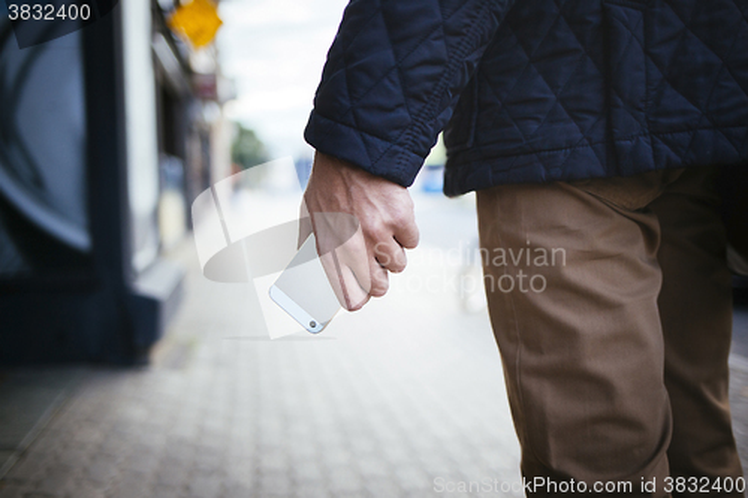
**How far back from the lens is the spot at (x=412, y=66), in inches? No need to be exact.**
23

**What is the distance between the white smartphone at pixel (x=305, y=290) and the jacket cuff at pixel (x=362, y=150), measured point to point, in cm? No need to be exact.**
15

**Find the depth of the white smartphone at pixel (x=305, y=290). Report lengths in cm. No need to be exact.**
67

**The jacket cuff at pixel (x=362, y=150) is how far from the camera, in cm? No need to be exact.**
59

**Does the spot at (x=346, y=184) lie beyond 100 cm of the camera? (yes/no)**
no

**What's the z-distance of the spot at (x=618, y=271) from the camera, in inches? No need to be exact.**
25

